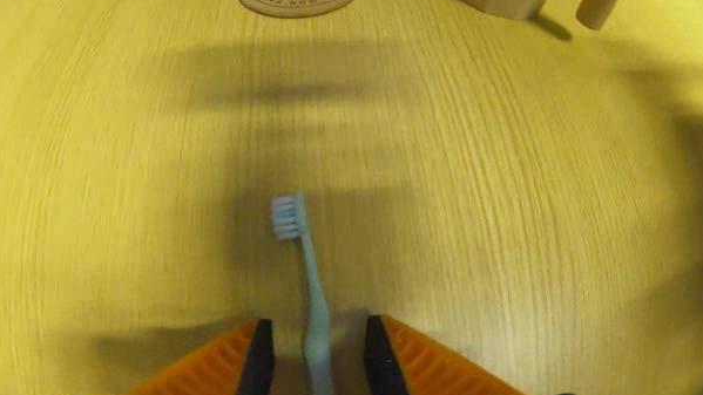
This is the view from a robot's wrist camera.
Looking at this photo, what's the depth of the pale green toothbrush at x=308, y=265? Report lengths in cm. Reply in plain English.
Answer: The estimated depth of the pale green toothbrush at x=308, y=265 from the camera is 16.7 cm.
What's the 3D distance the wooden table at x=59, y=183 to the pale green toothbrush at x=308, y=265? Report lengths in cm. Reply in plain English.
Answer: Straight-line distance, the wooden table at x=59, y=183 to the pale green toothbrush at x=308, y=265: 15.9 cm.
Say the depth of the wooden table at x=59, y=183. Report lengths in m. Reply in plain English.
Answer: Looking through the camera, the wooden table at x=59, y=183 is about 0.174 m away.
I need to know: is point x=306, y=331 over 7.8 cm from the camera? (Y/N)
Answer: Y
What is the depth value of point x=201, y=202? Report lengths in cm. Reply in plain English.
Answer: Point x=201, y=202 lies at roughly 17.8 cm from the camera.
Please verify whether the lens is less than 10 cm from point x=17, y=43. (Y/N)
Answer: N
